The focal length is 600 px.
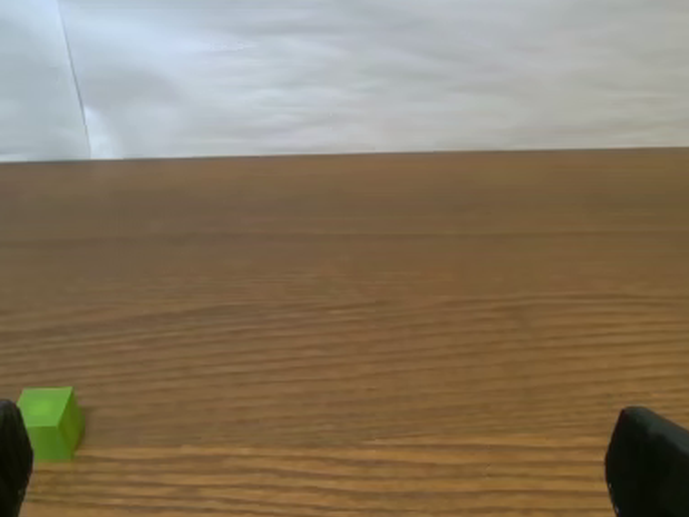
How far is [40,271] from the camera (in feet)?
1.473

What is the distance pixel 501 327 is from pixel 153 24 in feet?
1.395

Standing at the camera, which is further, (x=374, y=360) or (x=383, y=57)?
(x=383, y=57)

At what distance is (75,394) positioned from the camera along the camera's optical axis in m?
0.338

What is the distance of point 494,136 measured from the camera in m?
0.644

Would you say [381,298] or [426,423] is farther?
[381,298]

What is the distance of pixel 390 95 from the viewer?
2.007ft

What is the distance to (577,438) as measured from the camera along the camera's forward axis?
0.318 m

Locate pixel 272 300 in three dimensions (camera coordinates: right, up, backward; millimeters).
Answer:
(-51, -29, -419)

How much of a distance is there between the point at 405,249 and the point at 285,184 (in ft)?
0.526

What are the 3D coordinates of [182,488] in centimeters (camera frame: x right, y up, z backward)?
(-7.9, -11.2, -28.6)

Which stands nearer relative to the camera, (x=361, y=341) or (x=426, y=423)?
(x=426, y=423)

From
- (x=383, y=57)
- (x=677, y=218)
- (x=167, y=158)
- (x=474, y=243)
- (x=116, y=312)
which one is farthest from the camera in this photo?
(x=167, y=158)

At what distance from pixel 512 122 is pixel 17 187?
0.512 metres

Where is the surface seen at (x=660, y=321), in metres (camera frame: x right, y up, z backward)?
(0.209, -0.042, -0.403)

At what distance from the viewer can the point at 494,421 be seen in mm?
326

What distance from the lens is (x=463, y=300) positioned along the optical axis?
0.422m

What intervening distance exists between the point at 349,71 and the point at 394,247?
21.6cm

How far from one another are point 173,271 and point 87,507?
20.6 cm

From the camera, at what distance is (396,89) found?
610 mm

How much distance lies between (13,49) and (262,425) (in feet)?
1.547

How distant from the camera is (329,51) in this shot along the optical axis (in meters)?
0.583

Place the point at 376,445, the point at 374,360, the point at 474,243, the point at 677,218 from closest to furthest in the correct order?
the point at 376,445
the point at 374,360
the point at 474,243
the point at 677,218
